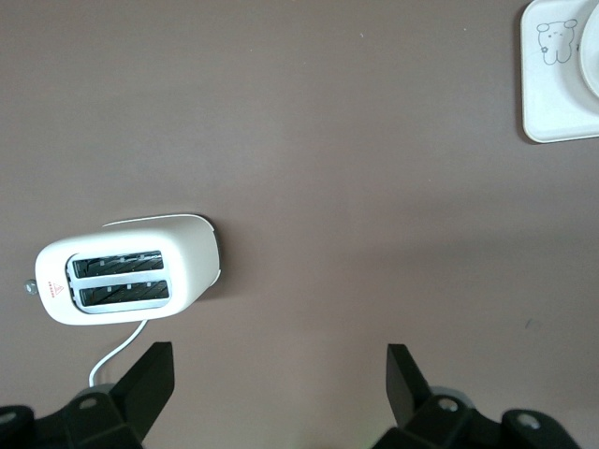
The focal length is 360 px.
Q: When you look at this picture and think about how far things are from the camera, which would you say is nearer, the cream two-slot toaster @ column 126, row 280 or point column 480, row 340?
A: Closer: the cream two-slot toaster @ column 126, row 280
